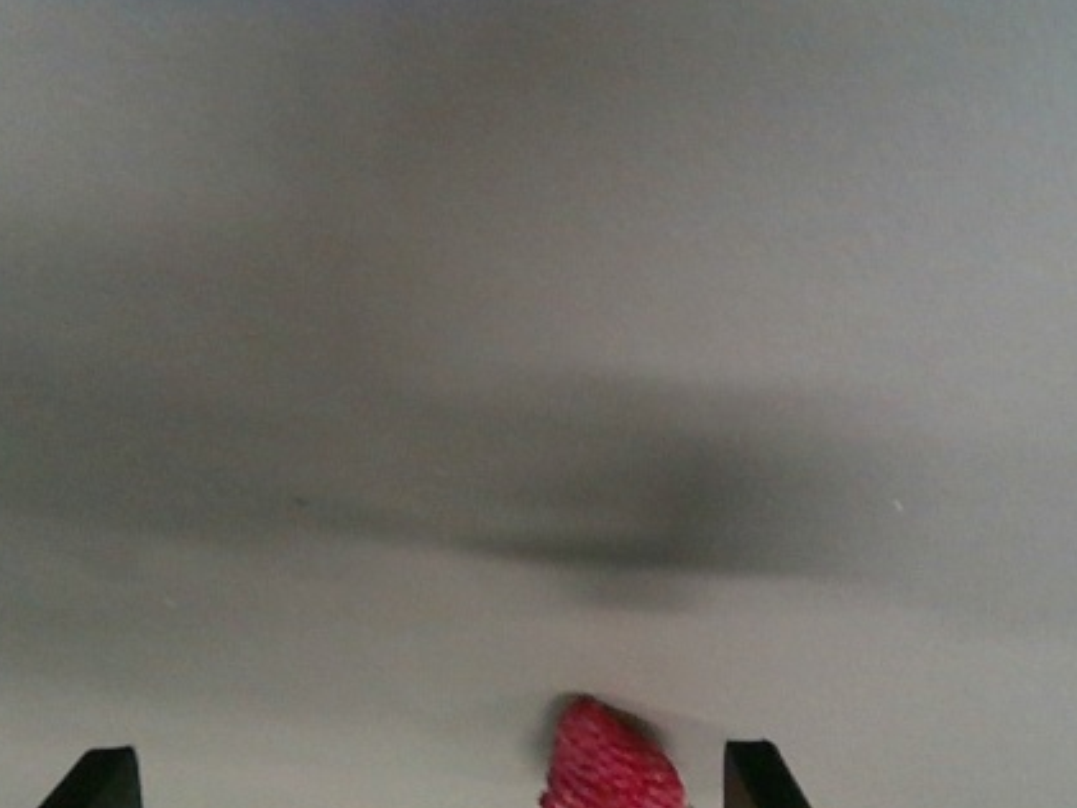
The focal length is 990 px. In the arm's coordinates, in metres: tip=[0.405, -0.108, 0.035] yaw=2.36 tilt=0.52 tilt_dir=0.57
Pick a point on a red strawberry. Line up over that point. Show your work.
Red strawberry: pixel (615, 799)
Where the gripper would land: (470, 571)
Gap right in the image ~ 0.032 m
Gap up in the image ~ -0.041 m
Image right, in the arm's axes = (cos(yaw), sin(yaw)) = (cos(2.36), sin(2.36)) = (-0.710, 0.704)
Image up, in the arm's axes = (-sin(yaw), cos(yaw)) = (-0.704, -0.710)
Move = gap right * image right + gap up * image up = 0.032 * (-0.710, 0.704) + (-0.041) * (-0.704, -0.710) = (0.006, 0.052) m
Target = tip + move = (0.405, -0.108) + (0.006, 0.052) = (0.411, -0.056) m
Distance to move = sqrt(0.006**2 + 0.052**2) = 0.052 m
Lined up already (within 0.02 m)? 0.052 >= 0.02, so no
